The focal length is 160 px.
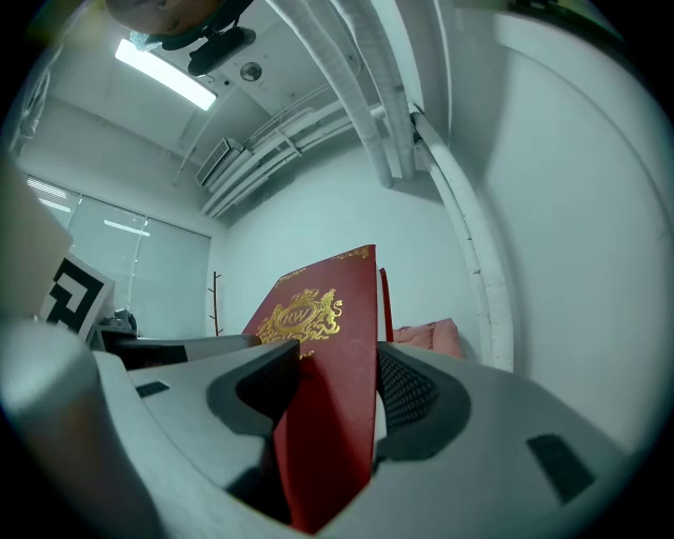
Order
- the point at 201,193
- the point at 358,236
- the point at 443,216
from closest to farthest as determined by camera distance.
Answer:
the point at 443,216, the point at 358,236, the point at 201,193

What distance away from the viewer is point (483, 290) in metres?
0.531

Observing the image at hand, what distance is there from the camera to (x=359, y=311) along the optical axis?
4.29 inches

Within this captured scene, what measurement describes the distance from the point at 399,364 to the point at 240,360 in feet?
0.246

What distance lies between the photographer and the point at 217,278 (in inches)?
83.69

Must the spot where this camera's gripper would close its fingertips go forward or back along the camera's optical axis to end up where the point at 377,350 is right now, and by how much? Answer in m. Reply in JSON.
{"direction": "back", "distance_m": 0.020}

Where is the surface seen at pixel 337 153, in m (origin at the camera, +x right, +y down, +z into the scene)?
(-0.007, -1.313, 1.634)

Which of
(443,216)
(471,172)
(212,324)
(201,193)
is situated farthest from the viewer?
(201,193)

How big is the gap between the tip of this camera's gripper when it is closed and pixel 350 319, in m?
0.021

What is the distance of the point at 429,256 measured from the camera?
1.015m

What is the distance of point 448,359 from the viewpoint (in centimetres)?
6.0

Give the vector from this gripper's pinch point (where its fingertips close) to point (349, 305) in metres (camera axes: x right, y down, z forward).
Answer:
(0.015, -0.023, 0.009)

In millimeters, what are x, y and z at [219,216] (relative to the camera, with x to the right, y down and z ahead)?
(-2110, -867, 2373)

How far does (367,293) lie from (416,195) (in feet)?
4.320

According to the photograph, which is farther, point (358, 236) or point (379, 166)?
point (358, 236)

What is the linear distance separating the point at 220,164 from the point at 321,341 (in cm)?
249.4

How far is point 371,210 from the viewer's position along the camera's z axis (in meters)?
1.288

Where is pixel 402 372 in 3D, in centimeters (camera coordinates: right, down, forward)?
(3.0, 5.0, 6.3)

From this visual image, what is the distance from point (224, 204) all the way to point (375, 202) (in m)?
2.256

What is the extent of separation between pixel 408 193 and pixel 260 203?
198.7 cm

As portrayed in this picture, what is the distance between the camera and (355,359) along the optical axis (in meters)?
0.086

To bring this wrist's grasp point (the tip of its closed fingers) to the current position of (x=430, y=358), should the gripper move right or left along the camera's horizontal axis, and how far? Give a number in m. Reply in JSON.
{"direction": "right", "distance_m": 0.051}

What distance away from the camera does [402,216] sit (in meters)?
1.155

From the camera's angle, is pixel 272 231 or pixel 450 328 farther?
pixel 272 231

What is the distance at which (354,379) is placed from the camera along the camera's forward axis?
0.076m

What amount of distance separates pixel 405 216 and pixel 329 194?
81.2 cm

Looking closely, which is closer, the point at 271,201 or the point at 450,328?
the point at 450,328
